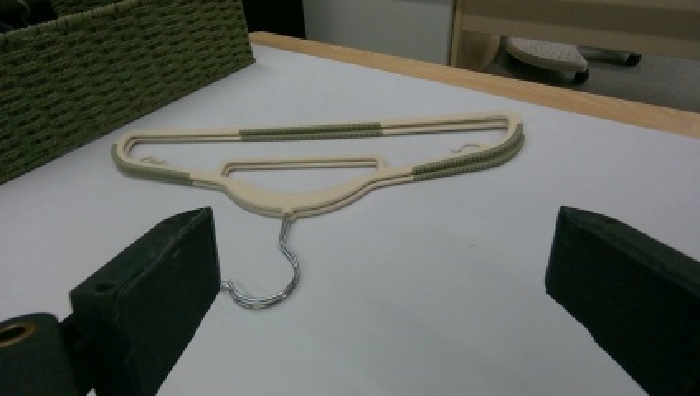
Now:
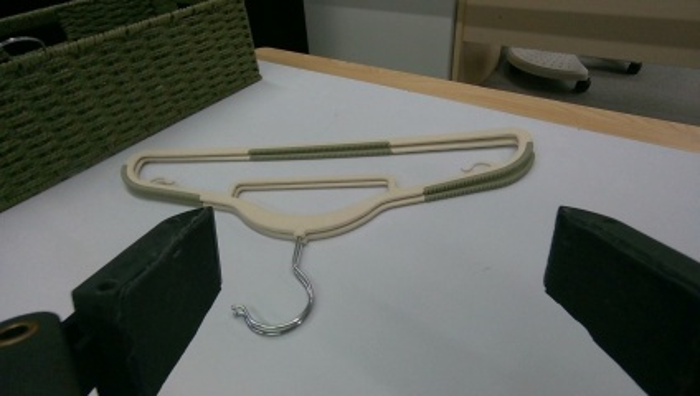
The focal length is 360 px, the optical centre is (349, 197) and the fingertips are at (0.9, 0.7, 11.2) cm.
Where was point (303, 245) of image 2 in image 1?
[291, 222]
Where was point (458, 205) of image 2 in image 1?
[446, 185]
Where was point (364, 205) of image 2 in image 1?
[352, 184]
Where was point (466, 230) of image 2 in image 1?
[453, 209]
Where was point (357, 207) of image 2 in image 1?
[345, 185]
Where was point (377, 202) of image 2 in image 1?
[365, 181]
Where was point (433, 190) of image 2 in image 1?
[421, 170]
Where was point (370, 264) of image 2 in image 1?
[357, 241]
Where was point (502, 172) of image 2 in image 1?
[492, 152]
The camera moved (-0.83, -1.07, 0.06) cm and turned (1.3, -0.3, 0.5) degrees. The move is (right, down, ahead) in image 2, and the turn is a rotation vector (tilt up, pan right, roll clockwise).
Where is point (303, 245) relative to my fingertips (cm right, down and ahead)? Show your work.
Match in image 1: (291, 222)
Lens distortion: small
Without the rotation = (291, 222) rotated by (-1.3, 0.3, -0.5) degrees = (293, 231)
Disparity in y = 231 - 245 = -14 px
Pixels from centre = 231 - 197 = 34 px
Depth = (focal length · move down - pixels from centre · move ahead) / disparity = (360 · (-1.07) - 34 · 0.06) / (-14) = (-385.2 - 2.04) / (-14) = -387.24 / (-14) = 27.7 cm
Right of the camera = (x - centre x) · depth / focal length = (303 - 349) · 27.7 / 360 = -3.5 cm
Down from the camera = (y - centre y) · depth / focal length = (245 - 197) · 27.7 / 360 = 3.7 cm
Offset = (right, down, depth) - fingertips = (-3.5, 3.7, 27.7) - (0.9, 0.7, 11.2) = (-4.4, 3.0, 16.5) cm
Would the fingertips close on that exact spot? no
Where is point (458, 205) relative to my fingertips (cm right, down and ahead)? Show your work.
Match in image 1: (446, 185)
Lens distortion: small
Without the rotation = (446, 185) rotated by (-1.3, 0.3, -0.5) degrees = (448, 192)
Disparity in y = 192 - 205 = -13 px
Pixels from centre = 192 - 197 = -5 px
Depth = (focal length · move down - pixels from centre · move ahead) / disparity = (360 · (-1.07) - (-5) · 0.06) / (-13) = (-385.2 - (-0.3)) / (-13) = -384.9 / (-13) = 29.6 cm
Right of the camera = (x - centre x) · depth / focal length = (458 - 349) · 29.6 / 360 = 9.0 cm
Down from the camera = (y - centre y) · depth / focal length = (205 - 197) · 29.6 / 360 = 0.7 cm
Offset = (right, down, depth) - fingertips = (9.0, 0.7, 29.6) - (0.9, 0.7, 11.2) = (8.1, 0.0, 18.4) cm
Would the fingertips close on that exact spot? no
